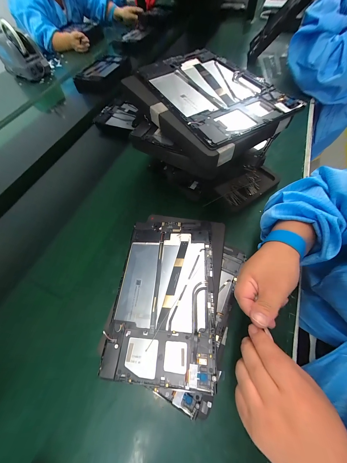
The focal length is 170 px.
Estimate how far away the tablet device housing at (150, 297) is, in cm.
26.9
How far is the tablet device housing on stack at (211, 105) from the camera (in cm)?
26.6
